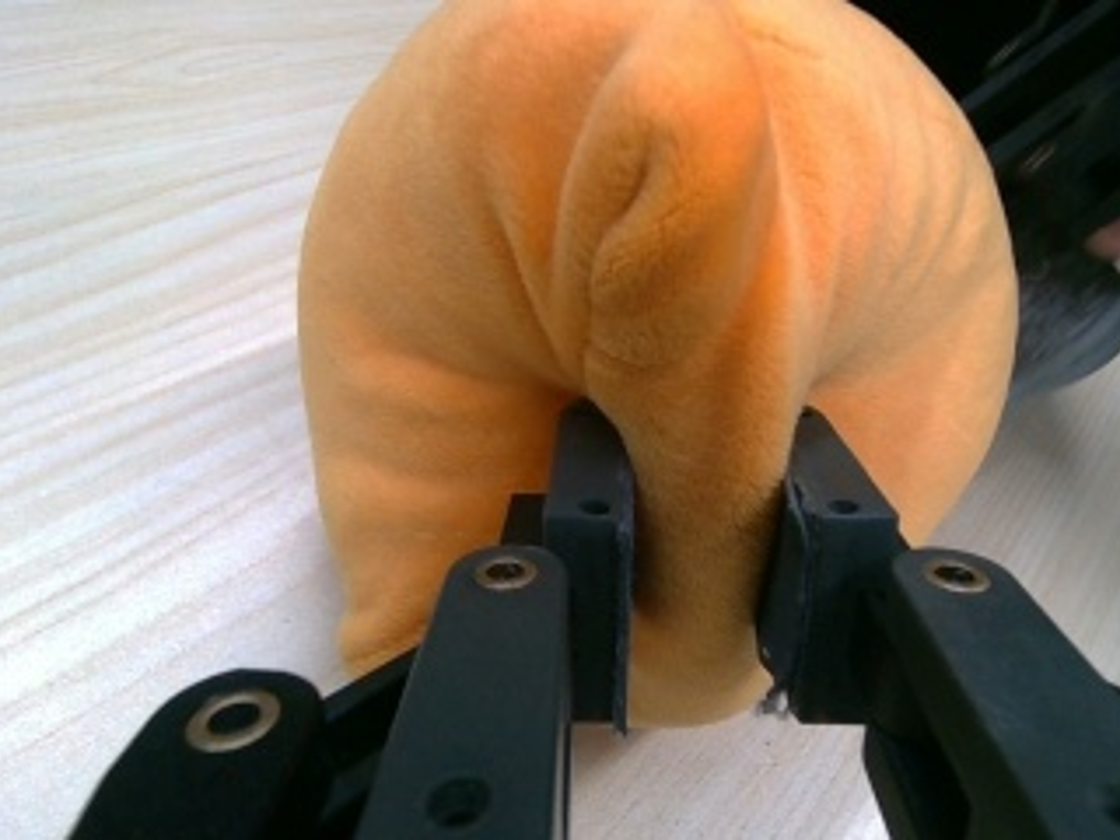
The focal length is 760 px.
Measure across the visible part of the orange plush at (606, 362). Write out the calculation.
Physical size ≈ 9.9 cm
Edge pixels: (306, 362), (1009, 362)
Apparent size = 1009 - 306 = 703 px
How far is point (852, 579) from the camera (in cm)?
7.5
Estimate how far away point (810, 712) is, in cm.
7.9
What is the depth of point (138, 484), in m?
0.15
